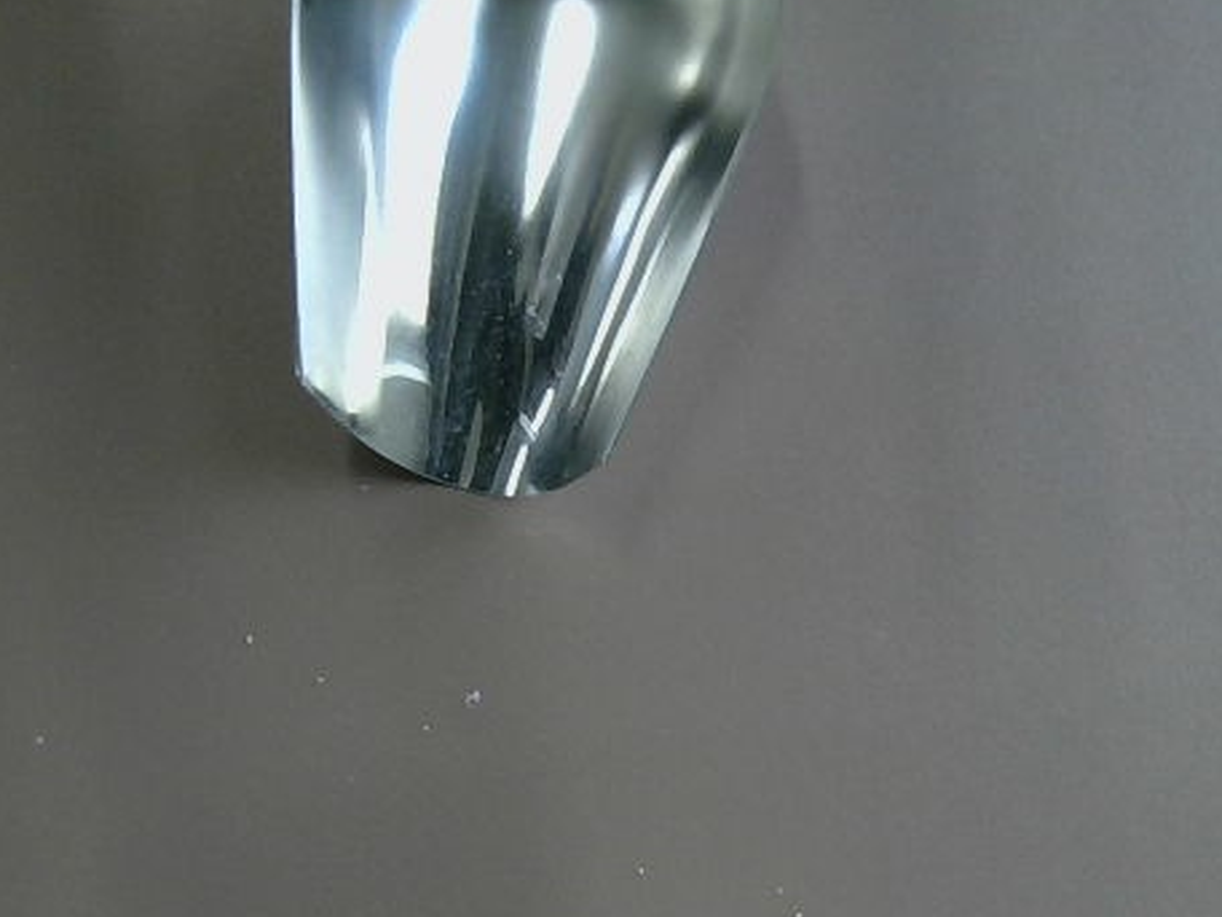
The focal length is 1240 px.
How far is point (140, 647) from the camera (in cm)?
28.7
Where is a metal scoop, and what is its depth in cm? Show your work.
Position in the image: (518, 140)
Opposite edges: (296, 237), (700, 237)
Size in the image = 700 - 296 = 404 px
Real size ≈ 8.3 cm
Distance from the camera = focal length * real size / size in the image = 1240 * 8.3 / 404 = 25.5 cm
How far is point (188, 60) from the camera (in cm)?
28.6
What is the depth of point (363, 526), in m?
0.284
